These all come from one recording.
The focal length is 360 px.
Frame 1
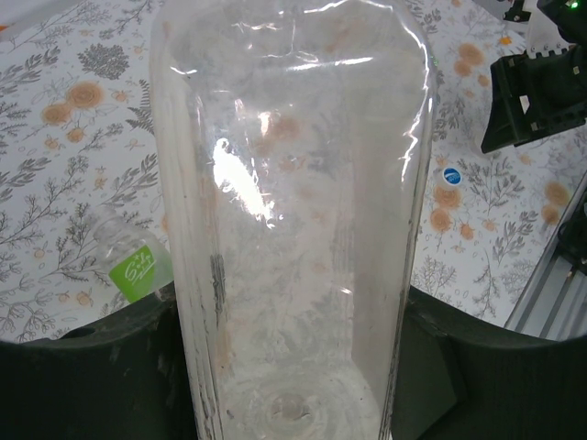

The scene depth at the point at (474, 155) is 52 cm.
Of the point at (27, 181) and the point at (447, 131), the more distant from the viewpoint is the point at (447, 131).
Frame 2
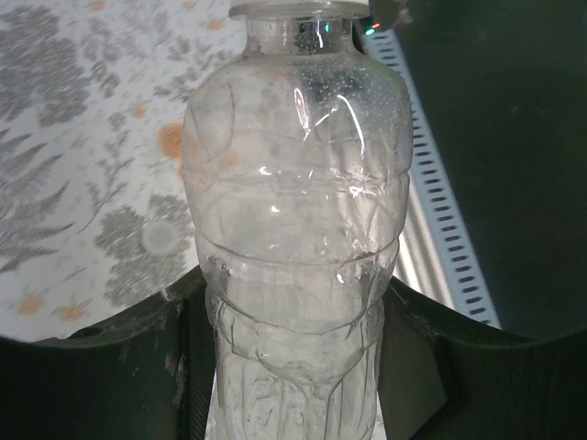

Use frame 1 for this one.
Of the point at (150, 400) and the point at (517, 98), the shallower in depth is the point at (150, 400).
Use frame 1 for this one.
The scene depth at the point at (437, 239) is 46 cm.
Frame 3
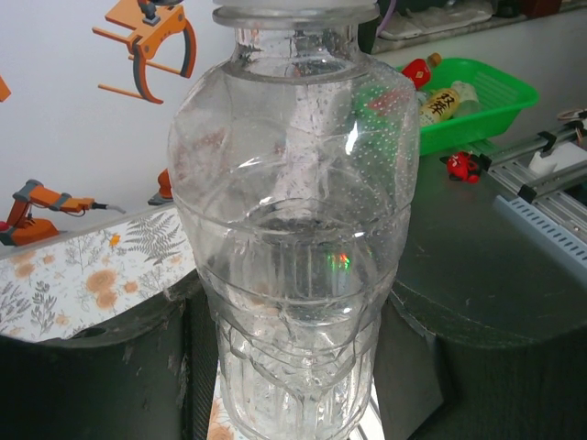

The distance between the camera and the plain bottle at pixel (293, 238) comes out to 7 cm.
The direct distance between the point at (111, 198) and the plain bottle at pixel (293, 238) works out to 74 cm.
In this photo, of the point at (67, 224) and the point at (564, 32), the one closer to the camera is the point at (67, 224).
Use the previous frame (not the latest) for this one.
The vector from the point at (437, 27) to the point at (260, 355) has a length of 51 cm.
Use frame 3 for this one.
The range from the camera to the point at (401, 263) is 59 cm.
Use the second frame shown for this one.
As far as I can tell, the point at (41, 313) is 30 cm from the camera.
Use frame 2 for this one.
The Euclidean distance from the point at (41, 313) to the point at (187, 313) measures 28 cm.
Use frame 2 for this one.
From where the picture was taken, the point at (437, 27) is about 46 cm away.
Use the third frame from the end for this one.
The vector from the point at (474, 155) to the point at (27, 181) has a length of 58 cm.
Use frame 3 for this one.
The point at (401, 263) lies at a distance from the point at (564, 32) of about 92 cm.
